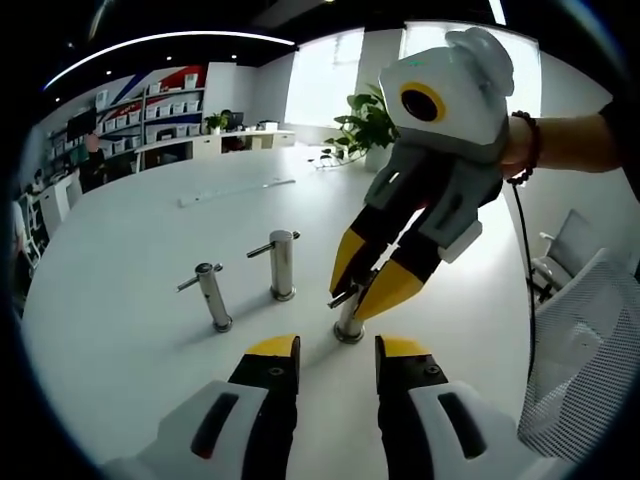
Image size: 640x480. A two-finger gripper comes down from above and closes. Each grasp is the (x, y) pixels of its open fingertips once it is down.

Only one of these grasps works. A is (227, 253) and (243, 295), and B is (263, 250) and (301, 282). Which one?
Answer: B

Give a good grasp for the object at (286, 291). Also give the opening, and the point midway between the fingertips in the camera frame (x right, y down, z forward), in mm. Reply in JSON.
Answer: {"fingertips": [[244, 262], [318, 264]], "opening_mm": 68, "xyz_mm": [-47, 18, 184]}

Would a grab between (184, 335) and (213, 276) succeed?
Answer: Yes

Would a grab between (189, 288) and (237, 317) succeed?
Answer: Yes

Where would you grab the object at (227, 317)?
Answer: [[168, 301], [254, 297]]

